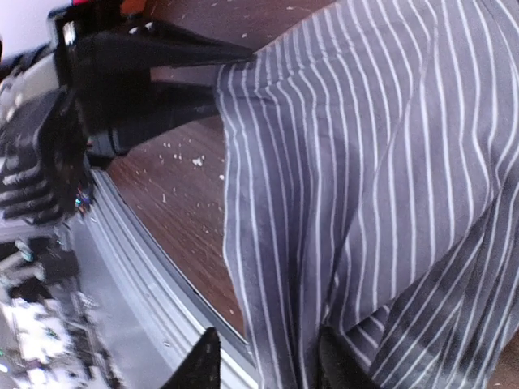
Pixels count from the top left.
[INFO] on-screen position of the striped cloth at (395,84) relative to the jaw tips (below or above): above
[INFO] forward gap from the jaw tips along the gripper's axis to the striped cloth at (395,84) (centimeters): 4.8
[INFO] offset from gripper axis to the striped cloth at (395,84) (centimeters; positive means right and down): +5.4, -8.9
